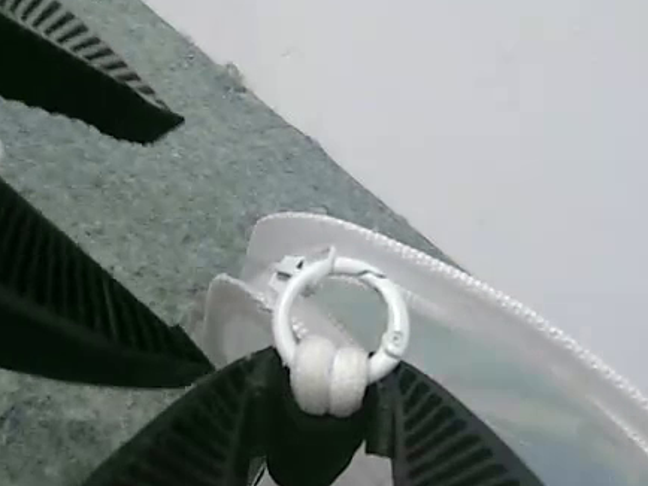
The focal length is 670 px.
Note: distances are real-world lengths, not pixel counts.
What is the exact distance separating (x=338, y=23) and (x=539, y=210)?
0.679 feet

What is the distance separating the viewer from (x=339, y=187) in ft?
1.69

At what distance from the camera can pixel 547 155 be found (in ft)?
1.48

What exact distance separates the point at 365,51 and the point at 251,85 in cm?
11.6

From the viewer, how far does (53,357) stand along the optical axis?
0.433ft

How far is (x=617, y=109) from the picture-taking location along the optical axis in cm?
41.8

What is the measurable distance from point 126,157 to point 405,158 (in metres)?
0.20

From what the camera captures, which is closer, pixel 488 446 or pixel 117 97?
pixel 488 446

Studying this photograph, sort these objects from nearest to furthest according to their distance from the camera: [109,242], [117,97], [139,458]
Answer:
1. [139,458]
2. [117,97]
3. [109,242]

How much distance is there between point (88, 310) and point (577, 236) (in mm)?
387

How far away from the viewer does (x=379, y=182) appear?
0.53 meters

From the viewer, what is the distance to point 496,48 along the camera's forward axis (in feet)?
1.47

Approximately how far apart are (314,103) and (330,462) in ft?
1.46

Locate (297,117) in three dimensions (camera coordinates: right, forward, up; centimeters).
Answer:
(-2.2, 55.8, 10.5)

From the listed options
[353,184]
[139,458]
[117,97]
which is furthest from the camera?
[353,184]

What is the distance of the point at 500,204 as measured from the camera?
479 mm

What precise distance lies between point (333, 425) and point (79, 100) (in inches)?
4.19

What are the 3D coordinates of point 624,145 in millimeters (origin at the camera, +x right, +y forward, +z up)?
(193, 421, 63)

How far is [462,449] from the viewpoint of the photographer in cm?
10.1

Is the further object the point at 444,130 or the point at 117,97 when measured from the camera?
the point at 444,130

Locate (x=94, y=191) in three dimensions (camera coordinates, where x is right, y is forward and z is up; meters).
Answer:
(-0.133, 0.402, 0.030)

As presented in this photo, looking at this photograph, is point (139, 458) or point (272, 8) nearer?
point (139, 458)

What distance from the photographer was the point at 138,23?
580 millimetres
